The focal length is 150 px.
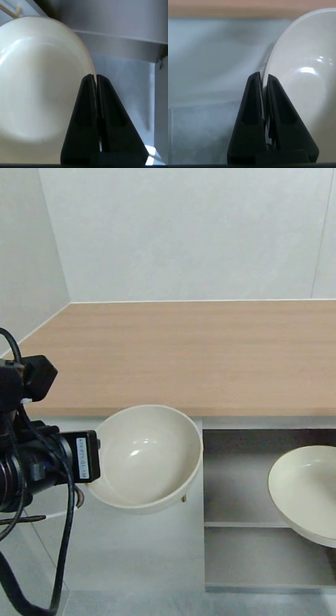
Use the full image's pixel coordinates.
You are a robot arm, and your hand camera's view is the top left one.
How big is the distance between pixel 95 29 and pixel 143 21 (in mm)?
144

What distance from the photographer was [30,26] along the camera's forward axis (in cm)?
15.3

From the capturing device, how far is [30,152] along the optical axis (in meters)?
0.160

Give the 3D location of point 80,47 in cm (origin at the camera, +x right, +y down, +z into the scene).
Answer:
(-0.3, -3.3, 13.7)

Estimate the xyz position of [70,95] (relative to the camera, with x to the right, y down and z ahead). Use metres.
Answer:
(-0.014, 0.012, 0.160)

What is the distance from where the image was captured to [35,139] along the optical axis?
166 millimetres

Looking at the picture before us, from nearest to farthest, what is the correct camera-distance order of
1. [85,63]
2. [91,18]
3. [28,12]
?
[85,63] → [28,12] → [91,18]

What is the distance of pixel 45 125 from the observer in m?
0.167

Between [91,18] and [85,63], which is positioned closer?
[85,63]

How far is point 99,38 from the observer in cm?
73.9

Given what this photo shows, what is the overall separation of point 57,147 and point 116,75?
72.0 centimetres

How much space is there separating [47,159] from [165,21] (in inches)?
17.99

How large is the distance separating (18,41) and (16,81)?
0.147 ft

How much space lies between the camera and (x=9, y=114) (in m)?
0.173

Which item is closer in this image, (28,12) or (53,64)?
(53,64)

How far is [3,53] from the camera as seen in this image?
16.9 cm

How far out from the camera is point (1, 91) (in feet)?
0.569
